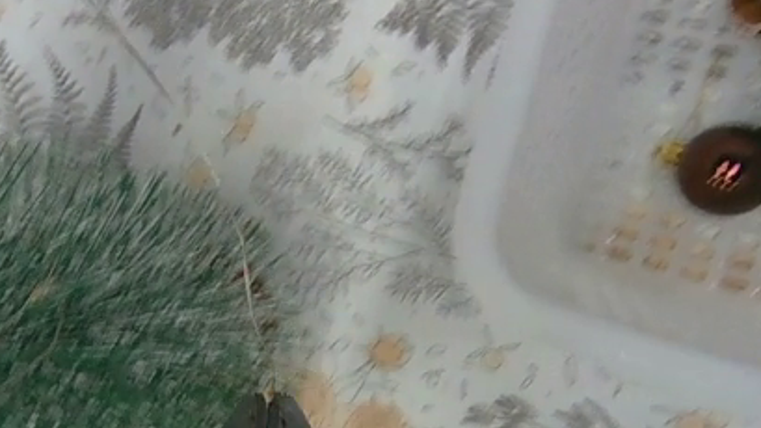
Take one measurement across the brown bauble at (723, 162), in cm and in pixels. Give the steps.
True span ≈ 3.5 cm
Endpoints: (707, 130), (747, 210)
Apparent span = √((747 - 707)² + (210 - 130)²) = 89 px
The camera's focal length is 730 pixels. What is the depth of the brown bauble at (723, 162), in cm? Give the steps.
Depth = focal length · true span / apparent span = 730 · 3.5 / 89 = 28.7 cm
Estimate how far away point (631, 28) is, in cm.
32.5
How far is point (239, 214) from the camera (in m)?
0.37
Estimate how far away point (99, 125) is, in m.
0.39
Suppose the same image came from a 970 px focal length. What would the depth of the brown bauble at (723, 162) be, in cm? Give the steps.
Depth = focal length · true span / apparent span = 970 · 3.5 / 89 = 38.1 cm
